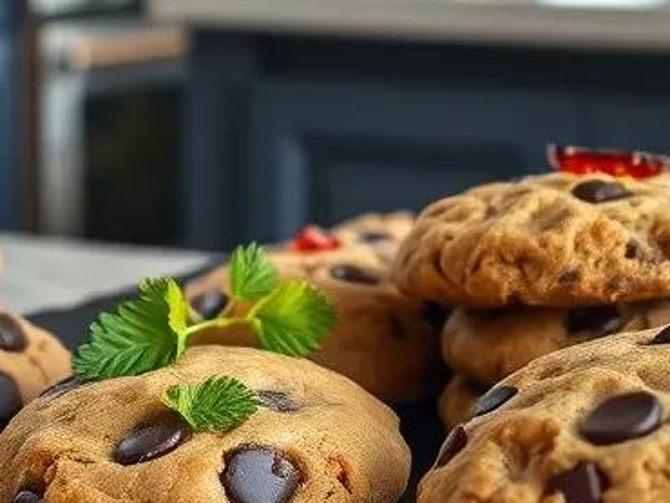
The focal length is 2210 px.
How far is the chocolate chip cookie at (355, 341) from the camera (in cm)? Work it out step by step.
Opposite edges: (192, 306), (422, 307)
Actual size ≈ 8.4 cm
Apparent size = sqrt((422 - 192)^2 + (307 - 306)^2) = 230 px
Depth = focal length * actual size / apparent size = 2210 * 8.4 / 230 = 80.7 cm
